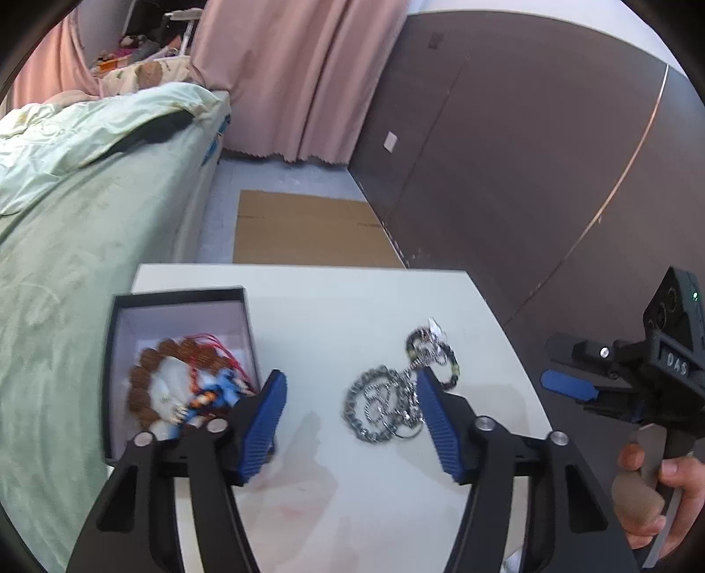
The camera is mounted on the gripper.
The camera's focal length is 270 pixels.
Need the closer of the white table near (334, 318) and the black jewelry box near (178, 304) to the camera.
=> The black jewelry box
Give me the range from the camera to the dark wall panel near (529, 167).
=> 560 mm
Between the spot at pixel (305, 246) and the spot at pixel (308, 203), what's closest to the camera?
=> The spot at pixel (305, 246)
Which is nearer to the camera, would you say: the spot at pixel (416, 479) or the spot at pixel (270, 196)?
=> The spot at pixel (416, 479)
How far is the white table near (334, 318) located from the spot at pixel (416, 479)?
=> 170 mm
For this image, determine the depth of the spot at pixel (225, 346).
=> 206 mm
